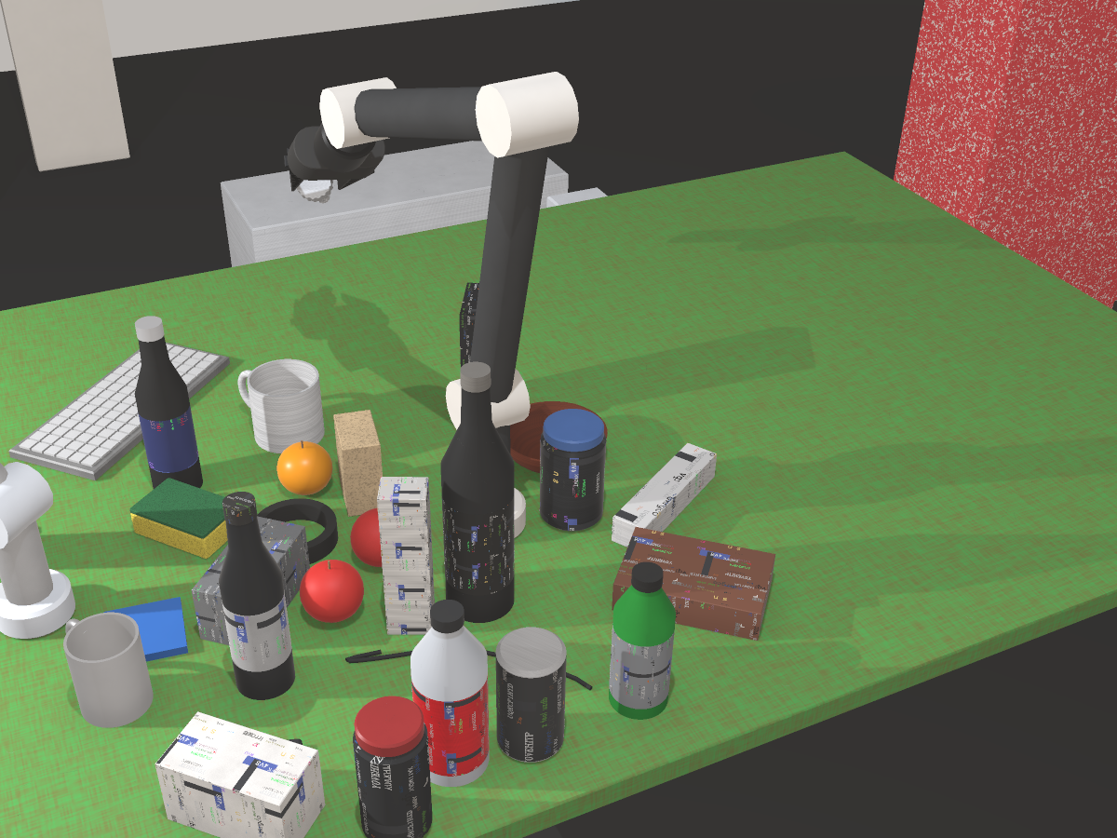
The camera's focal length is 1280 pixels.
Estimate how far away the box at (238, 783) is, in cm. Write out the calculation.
Physical size ~ 15.2 cm
Edge pixels: (160, 758), (321, 810)
Size in pixels = sqrt((321 - 160)**2 + (810 - 758)**2) = 169 px
Distance = focal length * physical size / size in pixels = 1280 * 15.2 / 169 = 115.1 cm
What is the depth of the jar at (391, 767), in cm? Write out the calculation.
Physical size ~ 6.3 cm
Edge pixels: (355, 769), (429, 765)
Size in pixels = sqrt((429 - 355)**2 + (769 - 765)**2) = 74 px
Distance = focal length * physical size / size in pixels = 1280 * 6.3 / 74 = 109.0 cm
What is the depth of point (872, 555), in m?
1.506
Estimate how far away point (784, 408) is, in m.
1.763
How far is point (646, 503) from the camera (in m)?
1.520
